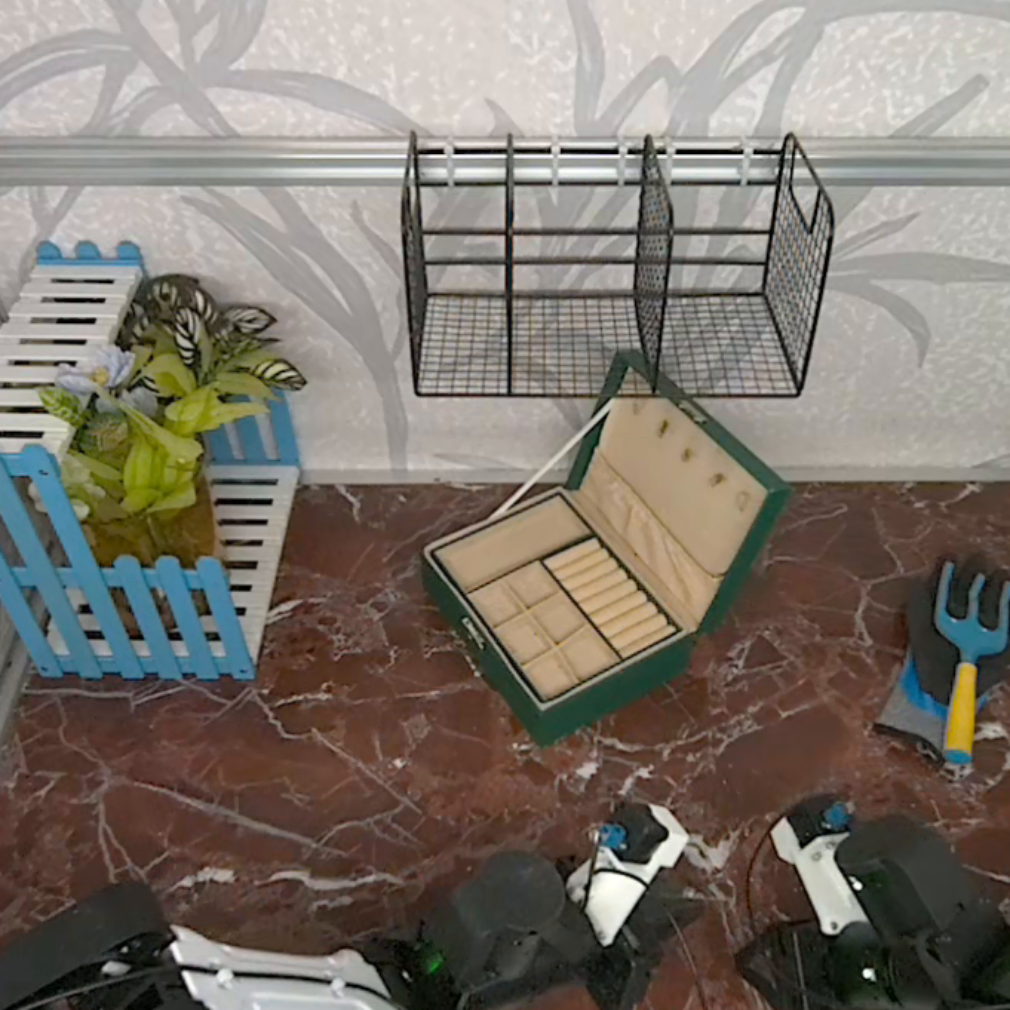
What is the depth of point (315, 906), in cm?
91.9
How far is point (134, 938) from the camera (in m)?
0.48
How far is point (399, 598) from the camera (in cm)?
112.8
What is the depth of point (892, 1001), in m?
0.70
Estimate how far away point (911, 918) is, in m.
0.66
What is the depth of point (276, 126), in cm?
96.2
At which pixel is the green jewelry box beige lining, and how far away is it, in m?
(571, 599), 1.052 m
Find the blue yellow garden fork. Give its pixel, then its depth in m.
(972, 634), 1.073 m
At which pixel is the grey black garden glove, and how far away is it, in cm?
(914, 717), 103.0 cm
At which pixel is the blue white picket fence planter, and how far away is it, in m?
(0, 464), 0.864 m
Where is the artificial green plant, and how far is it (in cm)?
(134, 418), 89.9 cm
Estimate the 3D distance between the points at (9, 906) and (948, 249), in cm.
104.4
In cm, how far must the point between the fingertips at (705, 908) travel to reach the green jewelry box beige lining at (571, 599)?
34.7
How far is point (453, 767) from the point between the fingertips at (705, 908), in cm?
28.9
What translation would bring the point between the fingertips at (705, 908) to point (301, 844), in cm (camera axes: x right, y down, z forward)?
-32.8, -0.7, 15.6
